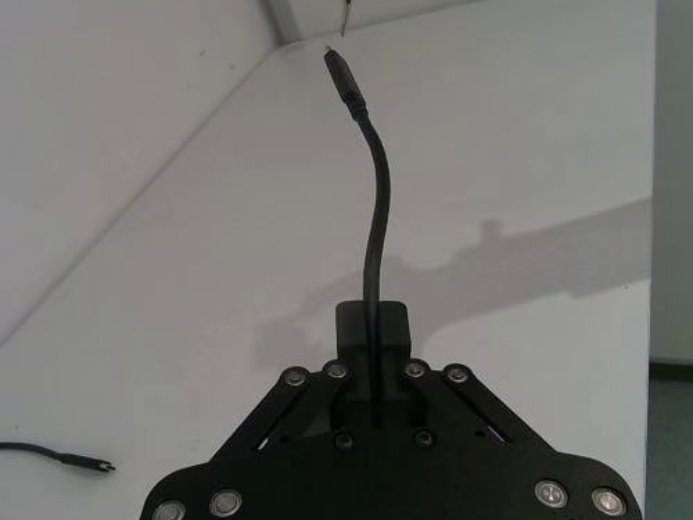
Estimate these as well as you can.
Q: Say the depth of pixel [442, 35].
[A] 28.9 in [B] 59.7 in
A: A
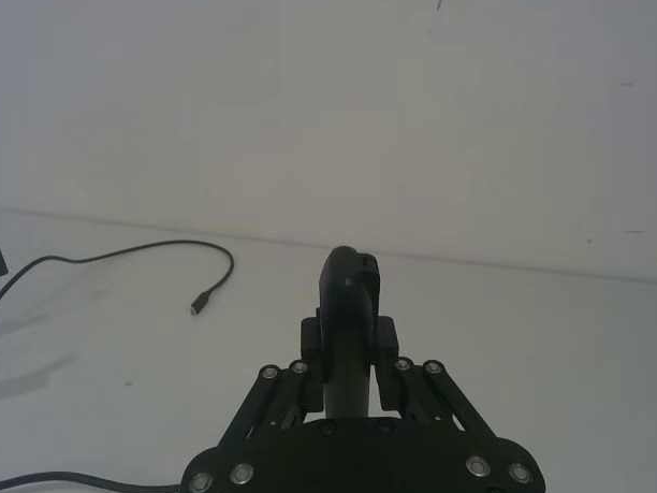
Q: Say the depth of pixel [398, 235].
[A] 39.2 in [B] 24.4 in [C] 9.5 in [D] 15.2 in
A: B
